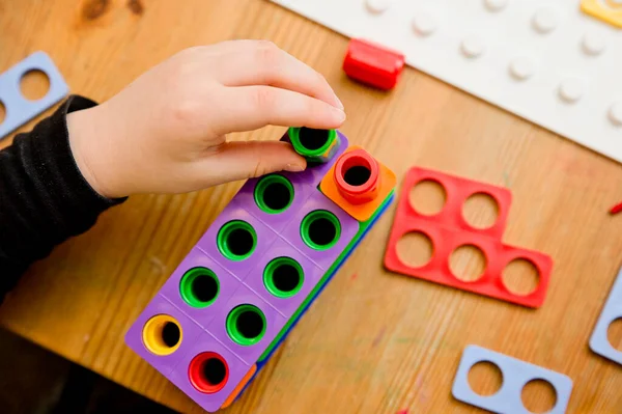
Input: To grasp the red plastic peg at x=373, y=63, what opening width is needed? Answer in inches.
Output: approximately 0.6 inches
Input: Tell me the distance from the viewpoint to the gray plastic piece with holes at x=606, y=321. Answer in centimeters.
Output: approximately 32.2 centimeters
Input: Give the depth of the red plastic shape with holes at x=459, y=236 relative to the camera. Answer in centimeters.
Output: approximately 33.0 centimeters
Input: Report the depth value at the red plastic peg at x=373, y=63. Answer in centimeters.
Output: approximately 32.4 centimeters
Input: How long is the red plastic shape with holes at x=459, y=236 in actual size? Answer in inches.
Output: approximately 2.5 inches
